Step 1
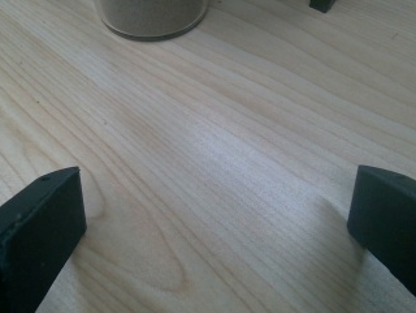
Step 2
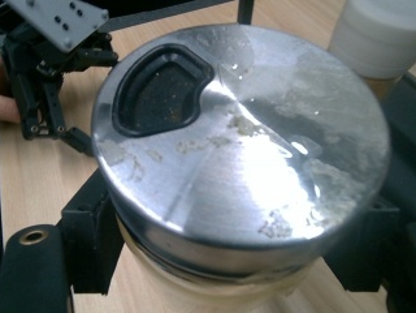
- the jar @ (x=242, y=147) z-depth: 6.5 centimetres
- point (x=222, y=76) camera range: 7.4 centimetres
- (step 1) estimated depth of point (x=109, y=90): 8.9 centimetres
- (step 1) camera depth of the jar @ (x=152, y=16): 9.2 centimetres
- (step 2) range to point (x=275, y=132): 6.7 centimetres
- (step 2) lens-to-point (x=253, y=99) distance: 7.1 centimetres
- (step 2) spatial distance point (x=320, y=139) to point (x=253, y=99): 1.8 centimetres
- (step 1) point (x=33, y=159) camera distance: 7.7 centimetres
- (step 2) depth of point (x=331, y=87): 7.6 centimetres
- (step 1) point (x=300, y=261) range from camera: 7.0 centimetres
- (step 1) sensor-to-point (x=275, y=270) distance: 6.8 centimetres
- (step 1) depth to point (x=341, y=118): 9.0 centimetres
